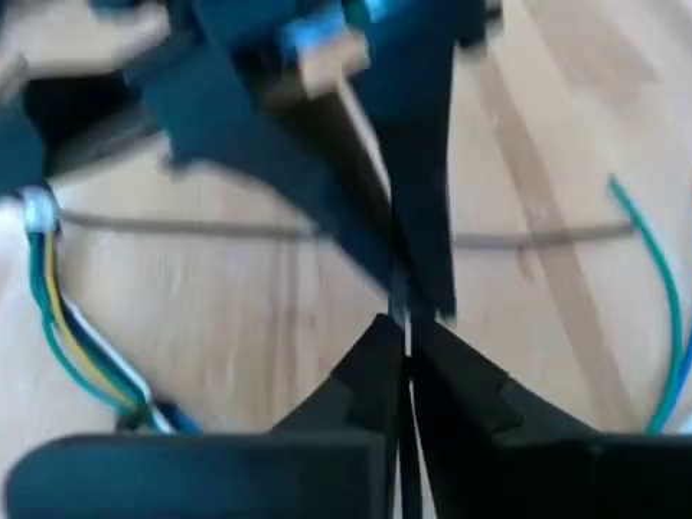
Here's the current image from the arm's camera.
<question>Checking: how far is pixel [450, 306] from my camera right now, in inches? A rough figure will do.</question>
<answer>5in</answer>
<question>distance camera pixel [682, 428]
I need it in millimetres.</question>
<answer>137mm</answer>
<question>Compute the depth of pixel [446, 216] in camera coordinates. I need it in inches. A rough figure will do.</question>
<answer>4in</answer>
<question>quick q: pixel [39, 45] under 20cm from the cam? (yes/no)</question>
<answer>No</answer>
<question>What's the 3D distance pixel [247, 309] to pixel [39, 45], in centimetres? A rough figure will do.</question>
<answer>25cm</answer>
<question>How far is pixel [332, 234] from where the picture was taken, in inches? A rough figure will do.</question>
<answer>5in</answer>
